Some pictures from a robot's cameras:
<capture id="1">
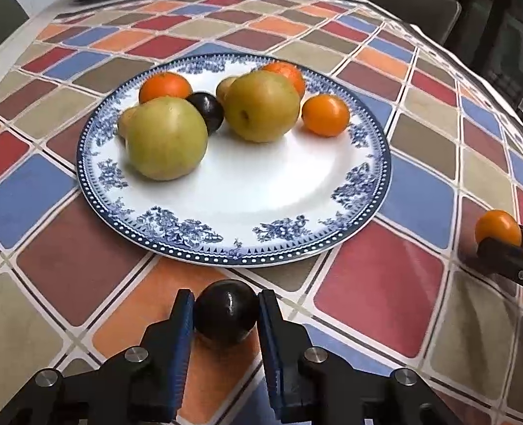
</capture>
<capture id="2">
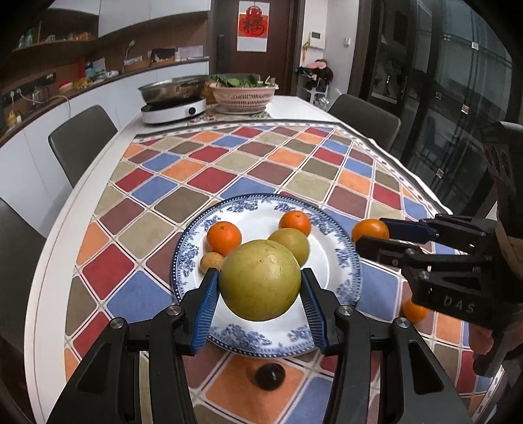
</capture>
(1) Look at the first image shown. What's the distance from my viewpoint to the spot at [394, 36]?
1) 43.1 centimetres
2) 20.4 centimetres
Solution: 1)
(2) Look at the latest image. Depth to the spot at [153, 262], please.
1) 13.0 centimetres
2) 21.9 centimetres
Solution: 2)
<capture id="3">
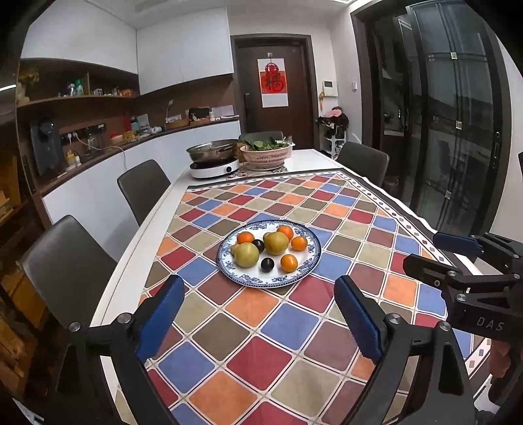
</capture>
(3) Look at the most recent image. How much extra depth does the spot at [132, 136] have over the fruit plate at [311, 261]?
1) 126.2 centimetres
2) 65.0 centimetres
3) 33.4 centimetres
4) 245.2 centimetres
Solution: 1)
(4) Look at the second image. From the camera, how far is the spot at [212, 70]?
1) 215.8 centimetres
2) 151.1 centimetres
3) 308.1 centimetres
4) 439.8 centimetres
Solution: 2)
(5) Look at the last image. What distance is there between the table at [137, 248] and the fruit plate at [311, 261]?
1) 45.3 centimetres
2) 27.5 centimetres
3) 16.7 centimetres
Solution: 1)
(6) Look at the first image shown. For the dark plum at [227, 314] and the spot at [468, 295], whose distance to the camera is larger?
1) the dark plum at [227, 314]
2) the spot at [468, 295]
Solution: 2)
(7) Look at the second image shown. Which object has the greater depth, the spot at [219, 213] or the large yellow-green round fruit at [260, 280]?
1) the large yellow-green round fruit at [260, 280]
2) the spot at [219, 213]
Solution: 2)
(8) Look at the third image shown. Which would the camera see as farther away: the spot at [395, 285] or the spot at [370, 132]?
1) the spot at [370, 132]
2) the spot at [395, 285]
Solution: 1)
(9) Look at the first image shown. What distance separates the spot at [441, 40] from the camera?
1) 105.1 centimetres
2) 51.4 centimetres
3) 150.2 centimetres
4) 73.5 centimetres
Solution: 2)
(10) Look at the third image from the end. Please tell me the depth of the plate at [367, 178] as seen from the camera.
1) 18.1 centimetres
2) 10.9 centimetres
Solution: 1)
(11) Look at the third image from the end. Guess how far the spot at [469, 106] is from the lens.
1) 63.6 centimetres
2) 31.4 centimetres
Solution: 2)
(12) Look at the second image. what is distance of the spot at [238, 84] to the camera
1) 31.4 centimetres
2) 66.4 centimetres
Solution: 2)
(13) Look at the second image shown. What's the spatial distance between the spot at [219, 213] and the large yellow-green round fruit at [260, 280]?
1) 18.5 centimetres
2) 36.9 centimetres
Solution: 1)
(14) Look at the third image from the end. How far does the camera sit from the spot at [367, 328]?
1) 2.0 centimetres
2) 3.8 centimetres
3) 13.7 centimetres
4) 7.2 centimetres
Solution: 3)
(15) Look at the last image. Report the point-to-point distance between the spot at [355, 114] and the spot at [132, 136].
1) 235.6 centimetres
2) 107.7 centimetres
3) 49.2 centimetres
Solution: 1)
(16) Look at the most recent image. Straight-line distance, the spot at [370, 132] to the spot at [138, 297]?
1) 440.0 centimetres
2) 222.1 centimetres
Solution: 2)
